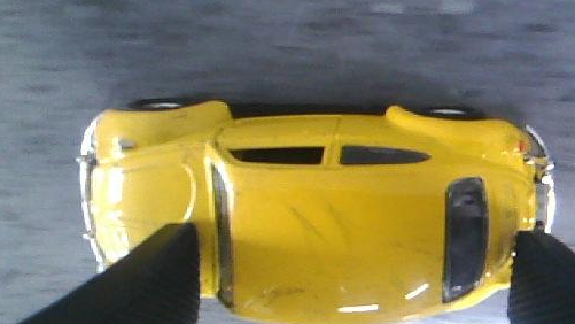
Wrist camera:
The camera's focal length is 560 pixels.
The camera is fourteen centimetres above the work surface.
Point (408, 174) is three centimetres above the work surface.
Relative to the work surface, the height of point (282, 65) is zero centimetres.
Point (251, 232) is four centimetres above the work surface.
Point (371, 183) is three centimetres above the work surface.
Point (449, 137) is two centimetres above the work surface.
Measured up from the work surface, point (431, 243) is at three centimetres.
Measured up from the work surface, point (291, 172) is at three centimetres.
